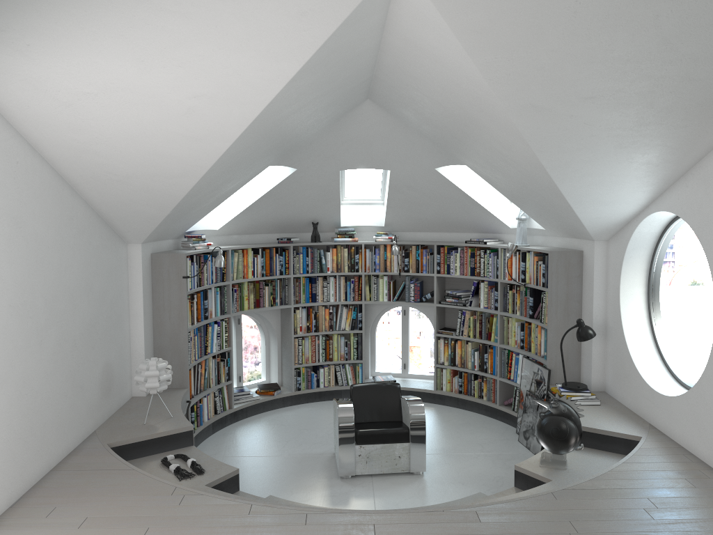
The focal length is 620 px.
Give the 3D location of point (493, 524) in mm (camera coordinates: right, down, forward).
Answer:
(782, 1576, 3527)

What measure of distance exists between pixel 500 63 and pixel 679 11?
860mm

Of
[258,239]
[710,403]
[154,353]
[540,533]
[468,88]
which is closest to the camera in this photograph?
[540,533]

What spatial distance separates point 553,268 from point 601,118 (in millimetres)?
2616

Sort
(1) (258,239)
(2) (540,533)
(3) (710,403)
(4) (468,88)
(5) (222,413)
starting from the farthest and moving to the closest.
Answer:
(1) (258,239)
(5) (222,413)
(3) (710,403)
(4) (468,88)
(2) (540,533)

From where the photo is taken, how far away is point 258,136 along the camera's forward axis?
4393mm

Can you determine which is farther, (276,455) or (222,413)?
(222,413)

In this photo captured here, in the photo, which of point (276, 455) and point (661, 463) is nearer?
point (661, 463)

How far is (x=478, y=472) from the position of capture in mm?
5824

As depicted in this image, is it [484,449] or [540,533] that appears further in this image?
[484,449]

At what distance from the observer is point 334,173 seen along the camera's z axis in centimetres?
702

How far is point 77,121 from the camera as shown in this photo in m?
3.80

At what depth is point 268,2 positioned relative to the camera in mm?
2852

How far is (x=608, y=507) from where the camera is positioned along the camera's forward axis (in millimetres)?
3723

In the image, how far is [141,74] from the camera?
3.35 metres

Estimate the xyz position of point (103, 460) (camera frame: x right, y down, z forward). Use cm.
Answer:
(-183, 152, 446)

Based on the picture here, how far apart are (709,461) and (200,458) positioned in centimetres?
376

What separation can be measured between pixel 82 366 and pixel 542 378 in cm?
434

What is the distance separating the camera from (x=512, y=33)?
308cm

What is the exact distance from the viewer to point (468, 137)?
5.01 meters

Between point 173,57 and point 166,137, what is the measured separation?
2.84ft

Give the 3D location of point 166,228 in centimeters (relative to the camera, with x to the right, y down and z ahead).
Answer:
(-183, -19, 592)

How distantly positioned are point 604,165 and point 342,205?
4.15 m
